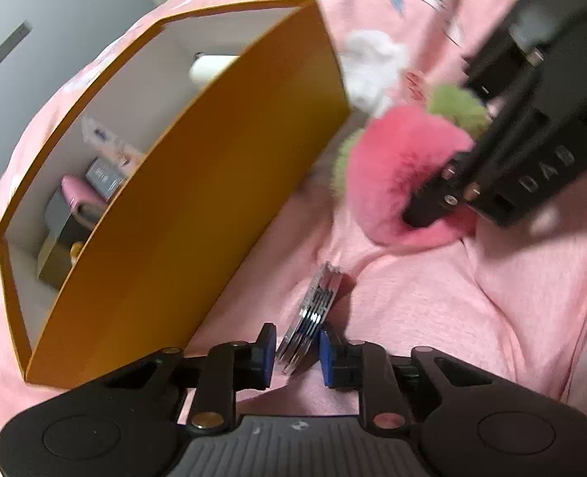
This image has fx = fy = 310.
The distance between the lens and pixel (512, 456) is 3.7 centimetres.
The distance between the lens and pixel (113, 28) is 143.0 centimetres.
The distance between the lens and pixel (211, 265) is 20.4 centimetres.
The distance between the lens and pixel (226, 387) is 7.2 centimetres.
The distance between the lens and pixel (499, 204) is 8.5 centimetres.
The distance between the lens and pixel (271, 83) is 17.5 centimetres.
